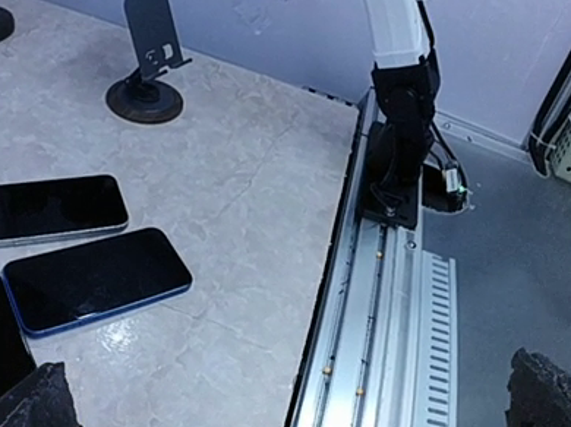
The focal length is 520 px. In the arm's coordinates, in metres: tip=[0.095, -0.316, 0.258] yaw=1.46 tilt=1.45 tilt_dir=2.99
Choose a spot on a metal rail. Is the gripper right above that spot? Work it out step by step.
Metal rail: pixel (401, 342)
Where the gripper would land: below the picture
Gap right in the picture ≈ 0.173 m
Gap up in the picture ≈ 0.198 m
Picture right, in the arm's axes = (cos(yaw), sin(yaw)) = (cos(1.46), sin(1.46)) = (0.111, 0.994)
Picture up, in the arm's axes = (-sin(yaw), cos(yaw)) = (-0.994, 0.111)
Move = gap right · picture right + gap up · picture up = 0.173 · (0.111, 0.994) + 0.198 · (-0.994, 0.111) = (-0.178, 0.194) m
Target = tip + move = (0.095, -0.316) + (-0.178, 0.194) = (-0.083, -0.122) m
Distance to move = √((-0.178)² + 0.194²) = 0.263 m
Lined up (within 0.02 m)? 0.263 ≥ 0.02, so no
